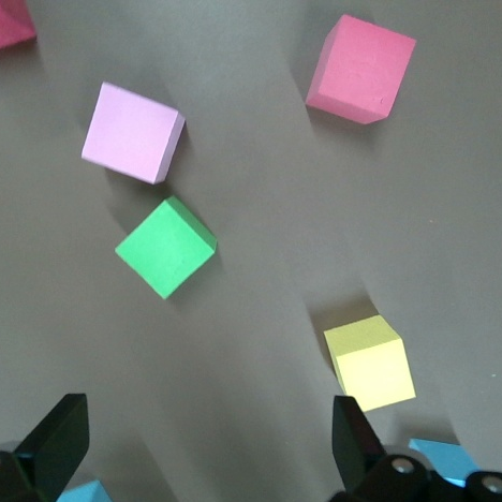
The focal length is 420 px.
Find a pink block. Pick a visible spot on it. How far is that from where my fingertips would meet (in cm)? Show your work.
Where the fingertips would meet: at (210, 419), depth ≈ 16.4 cm
Pink block: at (365, 56), depth ≈ 31.7 cm
Forward = object depth - fingertip depth = 31.7 - 16.4 = 15.3 cm
Right of the fingertips ≈ 10.9 cm
Down from the fingertips ≈ -22.0 cm
Total distance = √(forward² + right² + down²) = √(15.3² + 10.9² + (-22.0)²) = 28.9 cm
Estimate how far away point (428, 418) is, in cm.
45.7
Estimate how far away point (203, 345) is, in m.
0.436
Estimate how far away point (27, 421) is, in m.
0.457
